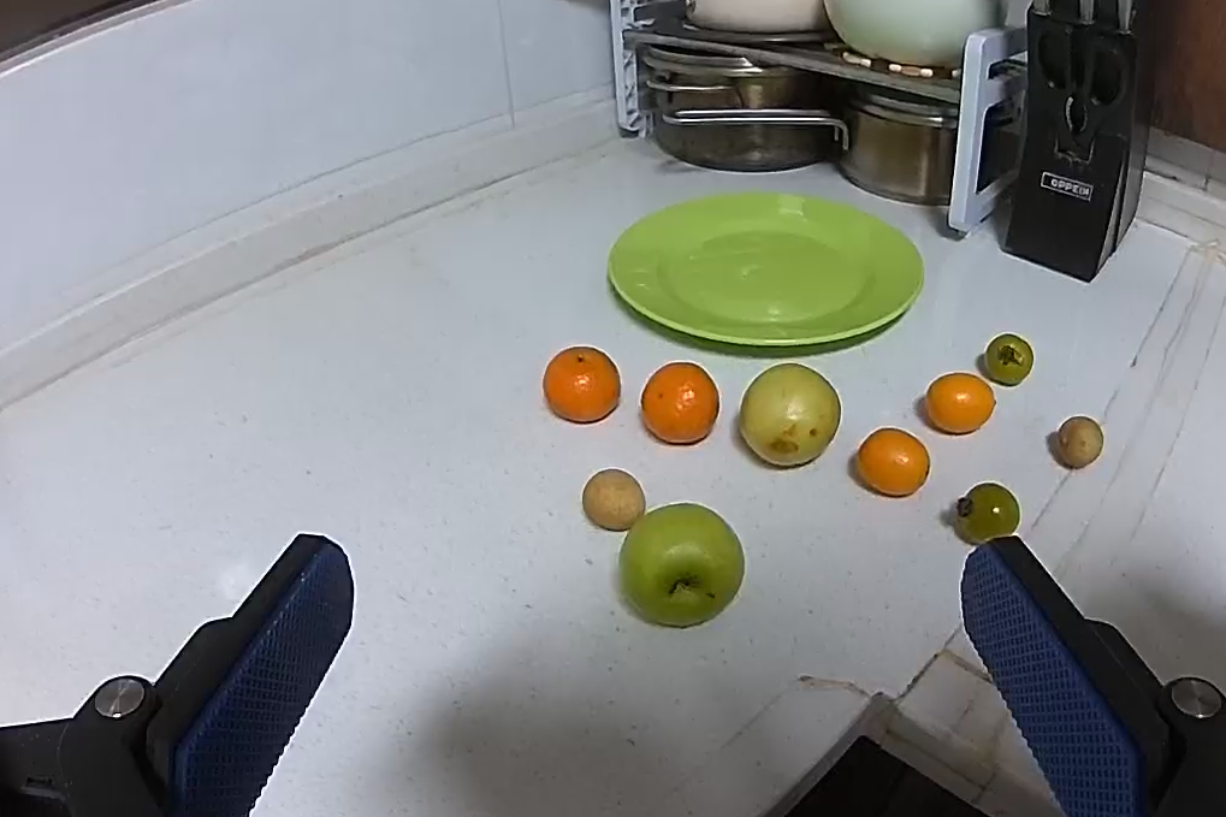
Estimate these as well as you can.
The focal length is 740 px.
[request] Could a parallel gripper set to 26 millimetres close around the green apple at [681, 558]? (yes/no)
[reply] No
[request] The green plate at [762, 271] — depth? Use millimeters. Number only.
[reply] 529
